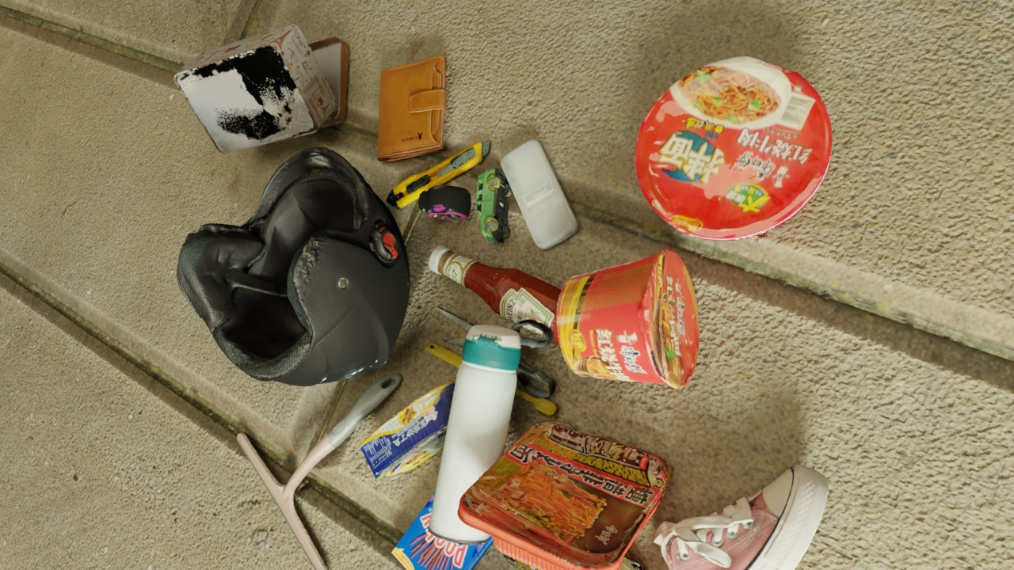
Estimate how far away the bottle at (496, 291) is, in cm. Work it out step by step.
Opposite edges: (428, 261), (555, 313)
Real span across the view: about 15.9 cm
Apparent span = sqrt((555 - 428)^2 + (313 - 261)^2) = 137 px
Focal length: about 730 px
Depth = focal length * real span / apparent span = 730 * 15.9 / 137 = 84.7 cm
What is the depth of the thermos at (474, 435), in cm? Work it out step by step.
Opposite edges: (497, 325), (457, 543)
Real span across the view: about 23.6 cm
Apparent span = sqrt((497 - 457)^2 + (543 - 325)^2) = 222 px
Depth = focal length * real span / apparent span = 730 * 23.6 / 222 = 77.6 cm
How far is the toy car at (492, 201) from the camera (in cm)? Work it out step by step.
Opposite edges: (493, 167), (492, 242)
Real span across the view: about 9.0 cm
Apparent span = sqrt((493 - 492)^2 + (242 - 167)^2) = 75 px
Depth = focal length * real span / apparent span = 730 * 9.0 / 75 = 87.6 cm
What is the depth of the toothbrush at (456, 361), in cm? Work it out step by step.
Opposite edges: (426, 346), (556, 413)
Real span across the view: about 17.1 cm
Apparent span = sqrt((556 - 426)^2 + (413 - 346)^2) = 146 px
Depth = focal length * real span / apparent span = 730 * 17.1 / 146 = 85.5 cm
